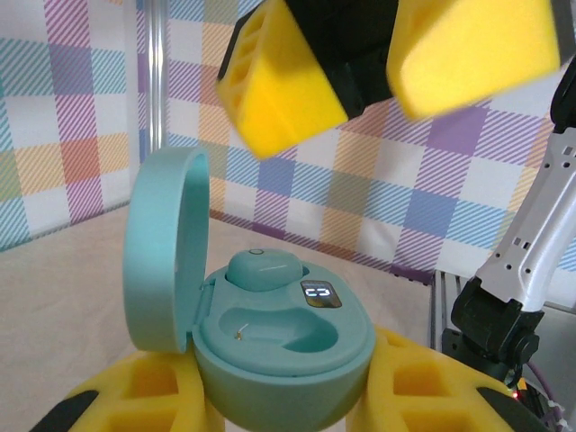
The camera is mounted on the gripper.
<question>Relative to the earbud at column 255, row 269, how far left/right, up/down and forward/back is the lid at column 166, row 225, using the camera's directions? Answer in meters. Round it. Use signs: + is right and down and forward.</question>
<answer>-0.01, -0.01, -0.04</answer>
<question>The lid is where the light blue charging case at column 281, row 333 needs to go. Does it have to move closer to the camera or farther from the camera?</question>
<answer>closer</answer>
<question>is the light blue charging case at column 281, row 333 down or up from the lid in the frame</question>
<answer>down</answer>
